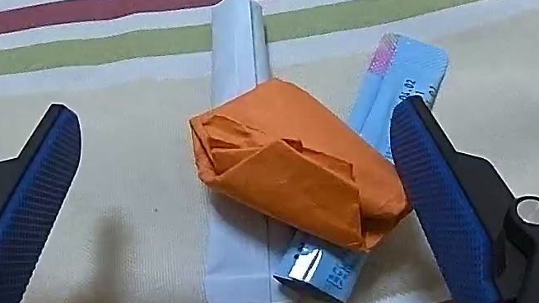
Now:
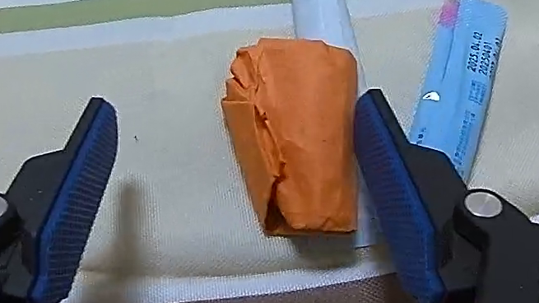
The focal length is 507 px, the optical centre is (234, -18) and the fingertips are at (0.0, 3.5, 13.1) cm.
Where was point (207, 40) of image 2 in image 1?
[139, 87]
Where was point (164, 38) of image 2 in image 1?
[93, 86]
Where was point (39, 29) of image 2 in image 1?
out of view
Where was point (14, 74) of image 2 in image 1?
out of view
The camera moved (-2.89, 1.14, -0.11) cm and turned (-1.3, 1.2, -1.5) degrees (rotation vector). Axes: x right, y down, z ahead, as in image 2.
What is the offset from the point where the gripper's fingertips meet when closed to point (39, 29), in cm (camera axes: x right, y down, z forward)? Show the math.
In image 1: out of view, so can't triangulate
Depth ≈ 16.5 cm
Right of the camera ≈ -6.7 cm
Down from the camera ≈ 1.6 cm
From the fingertips = (right, down, depth) − fingertips = (-6.7, 1.6, 16.5) − (0.0, 3.5, 13.1) = (-6.7, -1.9, 3.4) cm
Between the fingers? no
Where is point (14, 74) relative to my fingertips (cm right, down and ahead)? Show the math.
In image 1: out of view, so can't triangulate
Depth ≈ 15.3 cm
Right of the camera ≈ -7.2 cm
Down from the camera ≈ 3.0 cm
From the fingertips = (right, down, depth) − fingertips = (-7.2, 3.0, 15.3) − (0.0, 3.5, 13.1) = (-7.2, -0.5, 2.2) cm
Between the fingers? no
